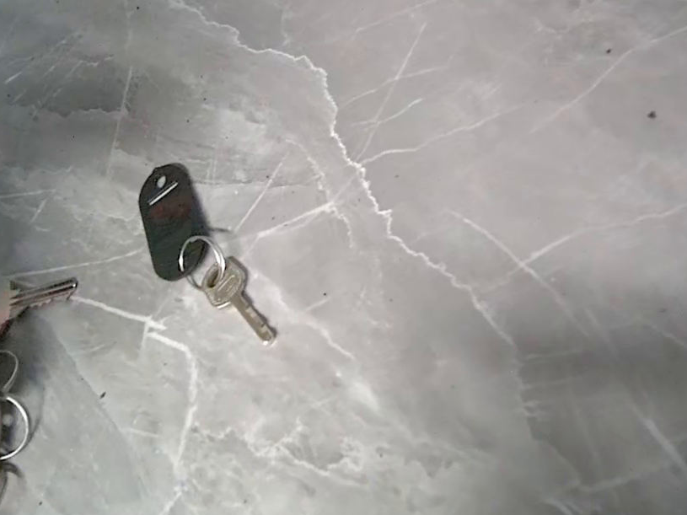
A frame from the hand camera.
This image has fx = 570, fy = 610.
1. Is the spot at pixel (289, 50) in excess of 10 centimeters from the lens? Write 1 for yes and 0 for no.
1
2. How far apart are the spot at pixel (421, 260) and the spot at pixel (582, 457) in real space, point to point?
Roughly 6.5 centimeters in a straight line.
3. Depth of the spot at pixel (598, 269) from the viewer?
Around 14.5 centimeters.
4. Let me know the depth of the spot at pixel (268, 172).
About 20.3 centimeters from the camera.
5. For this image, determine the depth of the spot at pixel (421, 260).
Close to 16.8 centimeters.
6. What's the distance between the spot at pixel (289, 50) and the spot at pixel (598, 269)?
Roughly 13.7 centimeters.
